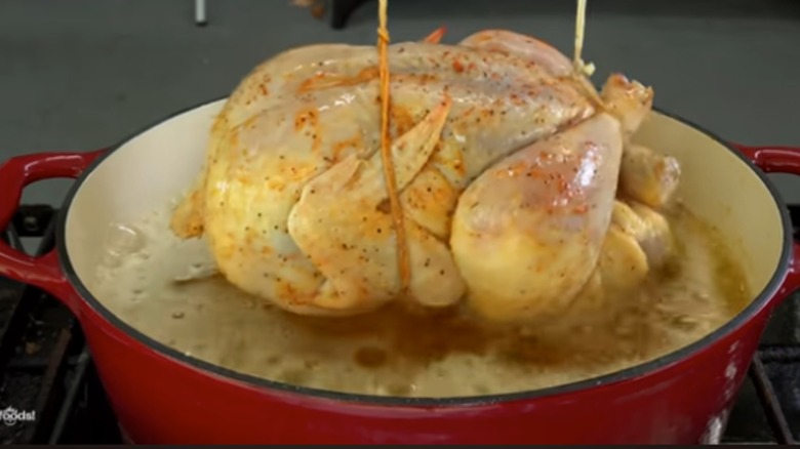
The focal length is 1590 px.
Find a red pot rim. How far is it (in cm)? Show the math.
Location: (420, 400)
Endpoints: (81, 297), (763, 308)
Size in the image = √((763 - 81)² + (308 - 297)²) = 682 px
Physical size ≈ 31.5 cm
Depth = focal length × physical size / size in the image = 1590 × 31.5 / 682 = 73.4 cm
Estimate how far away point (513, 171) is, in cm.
80.8
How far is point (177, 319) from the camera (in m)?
0.866
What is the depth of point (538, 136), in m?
0.831
